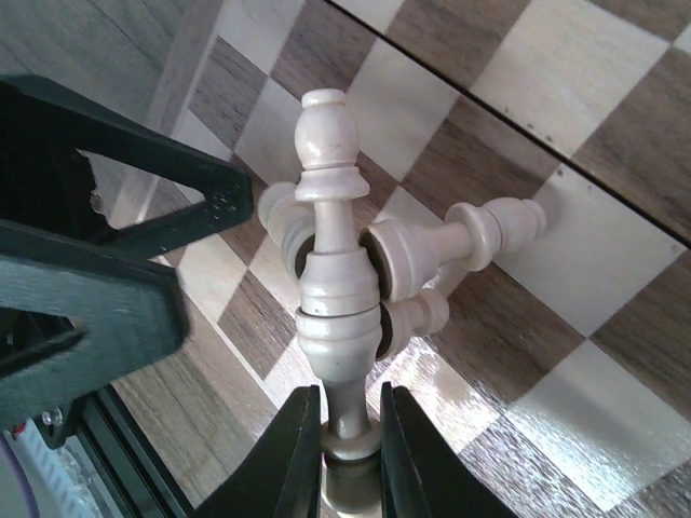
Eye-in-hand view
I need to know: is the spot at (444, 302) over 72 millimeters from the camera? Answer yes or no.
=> yes
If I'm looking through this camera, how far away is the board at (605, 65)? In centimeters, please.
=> 9.1 centimeters
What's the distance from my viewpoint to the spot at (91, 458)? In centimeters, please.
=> 28.1 centimeters
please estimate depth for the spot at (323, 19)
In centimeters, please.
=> 12.8 centimeters
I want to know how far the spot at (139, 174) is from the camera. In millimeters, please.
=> 186 millimeters
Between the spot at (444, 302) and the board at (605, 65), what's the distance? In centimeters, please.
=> 6.3 centimeters
